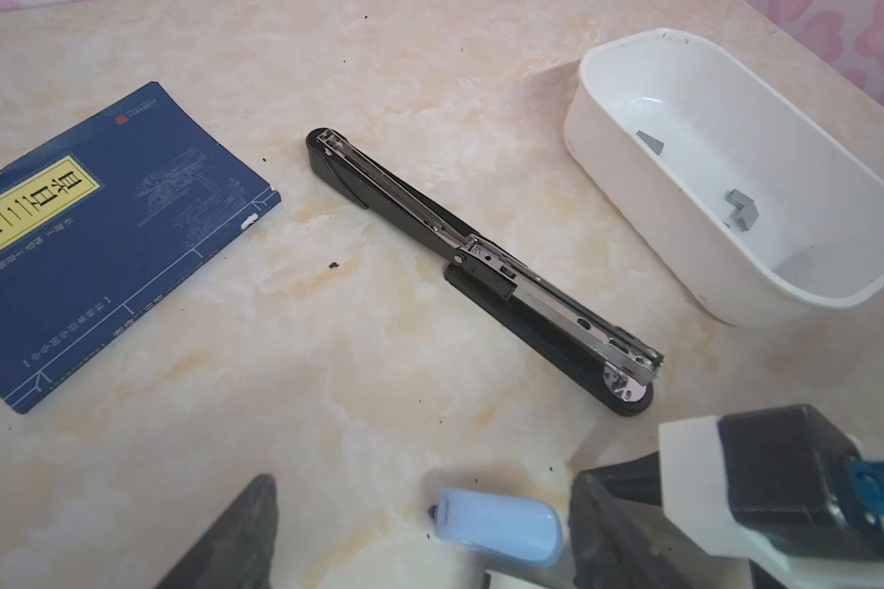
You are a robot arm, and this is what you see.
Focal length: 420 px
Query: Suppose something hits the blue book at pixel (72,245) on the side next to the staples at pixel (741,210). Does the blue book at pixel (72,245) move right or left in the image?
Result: left
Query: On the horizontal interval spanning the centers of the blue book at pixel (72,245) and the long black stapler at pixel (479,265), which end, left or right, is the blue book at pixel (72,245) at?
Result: left
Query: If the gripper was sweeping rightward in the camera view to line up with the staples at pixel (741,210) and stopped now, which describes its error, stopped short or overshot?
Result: stopped short
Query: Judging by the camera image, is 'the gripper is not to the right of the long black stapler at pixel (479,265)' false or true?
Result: true
